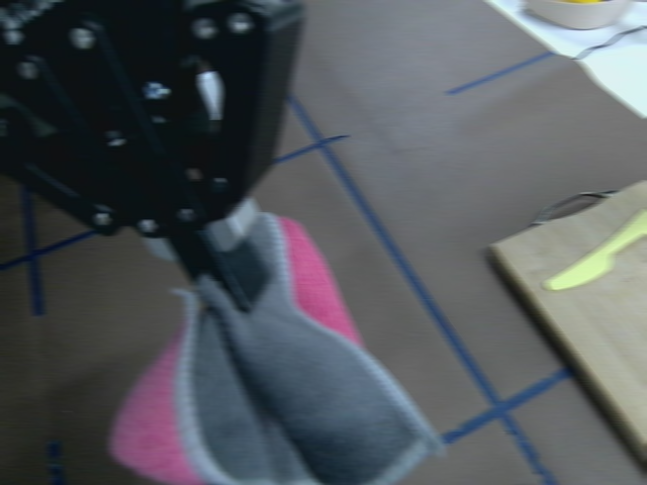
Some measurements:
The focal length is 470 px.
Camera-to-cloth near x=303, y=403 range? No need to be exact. About 17 centimeters.
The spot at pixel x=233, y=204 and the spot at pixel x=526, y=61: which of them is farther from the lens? Farther: the spot at pixel x=526, y=61
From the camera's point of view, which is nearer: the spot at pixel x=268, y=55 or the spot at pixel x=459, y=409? The spot at pixel x=268, y=55 is closer to the camera.
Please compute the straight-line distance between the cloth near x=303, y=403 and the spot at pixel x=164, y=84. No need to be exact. approx 12 centimeters
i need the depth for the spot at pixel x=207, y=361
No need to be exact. Roughly 17 centimeters.
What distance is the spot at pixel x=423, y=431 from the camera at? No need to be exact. 17 centimeters, roughly.
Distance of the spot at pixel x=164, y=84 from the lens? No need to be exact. About 14 centimeters.
